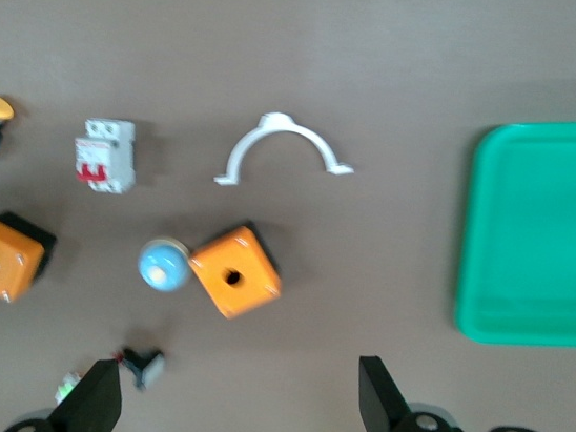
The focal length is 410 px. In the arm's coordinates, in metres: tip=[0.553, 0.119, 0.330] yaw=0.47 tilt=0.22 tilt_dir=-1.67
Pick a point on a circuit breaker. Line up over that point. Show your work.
Circuit breaker: pixel (106, 147)
Where the gripper would land: (288, 183)
Offset right in the image ≈ -0.186 m
Offset up in the image ≈ 0.051 m
Image right, in the arm's axes = (cos(yaw), sin(yaw)) = (cos(0.47), sin(0.47)) = (0.892, 0.453)
Image up, in the arm's axes = (-sin(yaw), cos(yaw)) = (-0.453, 0.892)
Move = offset right × image right + offset up × image up = -0.186 × (0.892, 0.453) + 0.051 × (-0.453, 0.892) = (-0.189, -0.039) m
Goal = tip + move = (0.553, 0.119) + (-0.189, -0.039) = (0.364, 0.080) m
Length of the move = √((-0.189)² + (-0.039)²) = 0.193 m
Lined up before the move (within 0.02 m)? 0.193 ≥ 0.02, so no
